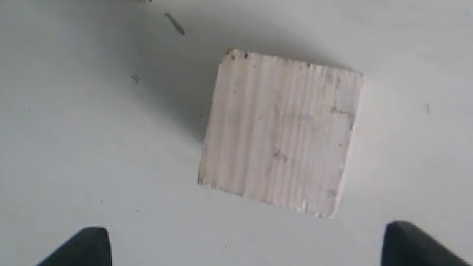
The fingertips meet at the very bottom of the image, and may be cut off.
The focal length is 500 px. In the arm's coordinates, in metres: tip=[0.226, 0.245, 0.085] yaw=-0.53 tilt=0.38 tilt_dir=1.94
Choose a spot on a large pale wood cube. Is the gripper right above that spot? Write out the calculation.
Large pale wood cube: pixel (277, 142)
Going straight down, the gripper lands at: (289, 204)
Offset right in the picture: about -0.005 m
Offset up in the picture: about 0.021 m
Picture right, in the arm's axes = (cos(yaw), sin(yaw)) = (cos(-0.53), sin(-0.53)) = (0.863, -0.506)
Picture up, in the arm's axes = (-sin(yaw), cos(yaw)) = (0.506, 0.863)
Move = offset right * picture right + offset up * picture up = -0.005 * (0.863, -0.506) + 0.021 * (0.506, 0.863) = (0.006, 0.021) m
Target = tip + move = (0.226, 0.245) + (0.006, 0.021) = (0.232, 0.266) m
Length of the move = sqrt(0.006^2 + 0.021^2) = 0.022 m
Lined up (within 0.02 m)? 0.022 >= 0.02, so no
